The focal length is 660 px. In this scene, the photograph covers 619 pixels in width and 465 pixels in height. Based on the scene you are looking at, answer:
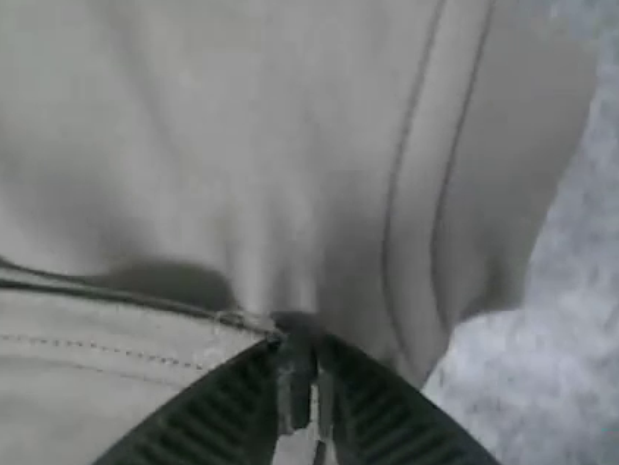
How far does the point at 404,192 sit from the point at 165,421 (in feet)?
0.19

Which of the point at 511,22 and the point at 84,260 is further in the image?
the point at 84,260

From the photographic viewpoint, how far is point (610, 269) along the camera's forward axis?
5.28 inches

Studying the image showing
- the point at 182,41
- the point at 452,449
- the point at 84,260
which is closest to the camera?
the point at 452,449

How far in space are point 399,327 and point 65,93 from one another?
3.04 inches

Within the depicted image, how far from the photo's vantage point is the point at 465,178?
0.392 feet

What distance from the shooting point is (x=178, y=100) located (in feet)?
0.40

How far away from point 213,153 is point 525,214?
6.1 centimetres

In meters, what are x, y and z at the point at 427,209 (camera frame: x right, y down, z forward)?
(0.022, -0.004, 0.122)

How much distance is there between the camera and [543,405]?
15.0cm

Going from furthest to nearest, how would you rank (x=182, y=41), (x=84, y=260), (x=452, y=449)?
(x=84, y=260) → (x=182, y=41) → (x=452, y=449)

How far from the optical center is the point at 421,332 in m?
0.13

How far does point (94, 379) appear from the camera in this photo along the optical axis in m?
0.15

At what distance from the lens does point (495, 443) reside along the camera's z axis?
6.14 inches

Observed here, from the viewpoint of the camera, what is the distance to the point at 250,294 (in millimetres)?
135

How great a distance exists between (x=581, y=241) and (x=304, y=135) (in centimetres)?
6.1

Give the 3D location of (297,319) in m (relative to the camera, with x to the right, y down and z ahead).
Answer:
(-0.003, 0.018, 0.137)

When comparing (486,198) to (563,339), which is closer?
(486,198)

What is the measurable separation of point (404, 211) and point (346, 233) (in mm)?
12

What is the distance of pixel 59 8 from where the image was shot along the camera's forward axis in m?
0.12

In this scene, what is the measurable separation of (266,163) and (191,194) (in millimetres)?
16

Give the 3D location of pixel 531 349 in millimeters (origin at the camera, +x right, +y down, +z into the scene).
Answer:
(49, 26, 144)

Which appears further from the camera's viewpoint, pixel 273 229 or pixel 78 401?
pixel 78 401
